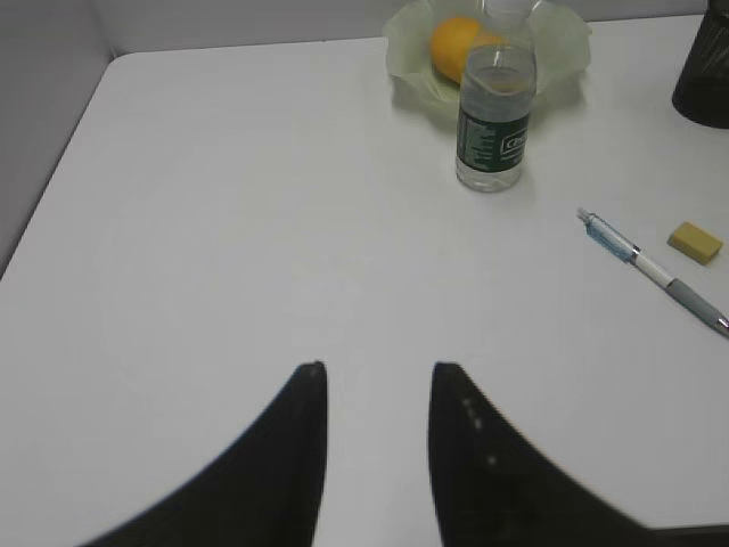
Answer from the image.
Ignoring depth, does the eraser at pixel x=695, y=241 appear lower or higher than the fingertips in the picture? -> higher
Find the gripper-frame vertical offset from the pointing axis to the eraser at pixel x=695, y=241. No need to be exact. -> down by 3 in
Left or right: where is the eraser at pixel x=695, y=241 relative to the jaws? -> right
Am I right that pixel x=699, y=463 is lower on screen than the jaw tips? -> yes
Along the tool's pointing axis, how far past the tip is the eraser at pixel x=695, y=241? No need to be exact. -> 12 in
